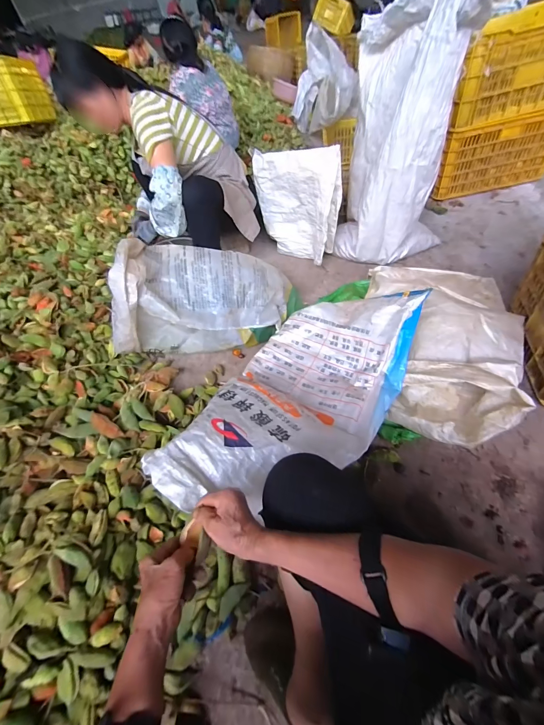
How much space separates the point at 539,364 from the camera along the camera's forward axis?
91.4 centimetres

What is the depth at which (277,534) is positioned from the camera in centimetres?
41.6

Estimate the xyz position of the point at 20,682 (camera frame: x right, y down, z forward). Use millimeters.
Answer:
(-472, 601, 578)

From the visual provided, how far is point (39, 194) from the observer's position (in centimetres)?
189.4

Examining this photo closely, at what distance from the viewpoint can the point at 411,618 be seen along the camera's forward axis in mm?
321

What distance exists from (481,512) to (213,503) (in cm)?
69.3

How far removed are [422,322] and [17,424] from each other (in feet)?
4.10

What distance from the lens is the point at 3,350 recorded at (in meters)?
1.08

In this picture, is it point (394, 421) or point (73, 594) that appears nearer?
point (73, 594)

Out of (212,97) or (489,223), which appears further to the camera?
(212,97)

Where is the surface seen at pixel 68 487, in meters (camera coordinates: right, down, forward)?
(-0.532, 0.329, 0.806)

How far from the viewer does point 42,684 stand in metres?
0.59

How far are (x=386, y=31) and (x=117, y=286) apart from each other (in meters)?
1.18

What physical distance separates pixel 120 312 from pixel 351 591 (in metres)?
0.90

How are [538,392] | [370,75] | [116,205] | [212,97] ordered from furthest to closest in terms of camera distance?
1. [116,205]
2. [212,97]
3. [370,75]
4. [538,392]

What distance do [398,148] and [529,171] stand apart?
3.632 ft

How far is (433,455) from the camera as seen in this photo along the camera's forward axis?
0.86 meters

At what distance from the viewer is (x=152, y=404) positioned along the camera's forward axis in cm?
100.5

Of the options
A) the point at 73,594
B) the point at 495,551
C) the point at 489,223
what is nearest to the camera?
the point at 73,594

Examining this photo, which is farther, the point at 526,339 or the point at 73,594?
the point at 526,339

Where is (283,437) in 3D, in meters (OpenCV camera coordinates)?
(0.026, 0.164, 0.674)

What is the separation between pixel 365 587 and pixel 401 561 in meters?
0.05

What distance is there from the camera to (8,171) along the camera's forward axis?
186.2 cm
